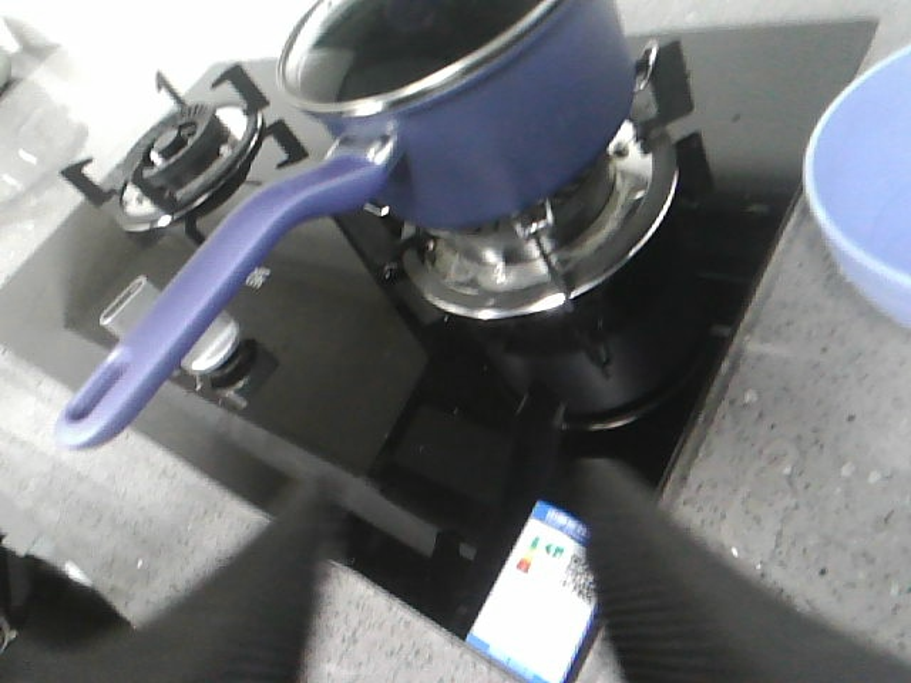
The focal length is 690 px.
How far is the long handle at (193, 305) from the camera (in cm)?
27.4
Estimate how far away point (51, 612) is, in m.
0.420
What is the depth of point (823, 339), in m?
0.311
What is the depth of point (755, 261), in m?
0.347
